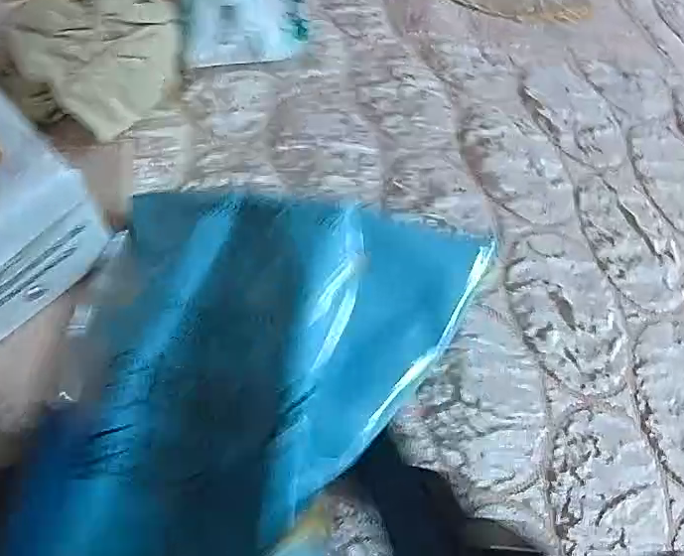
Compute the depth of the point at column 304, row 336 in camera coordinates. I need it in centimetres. 9.8 cm
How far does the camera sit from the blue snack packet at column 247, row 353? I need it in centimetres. 9.8 cm
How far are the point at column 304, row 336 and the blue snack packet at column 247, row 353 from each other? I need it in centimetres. 1.0 cm
